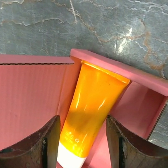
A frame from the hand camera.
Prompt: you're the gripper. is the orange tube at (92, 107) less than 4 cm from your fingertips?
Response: Yes

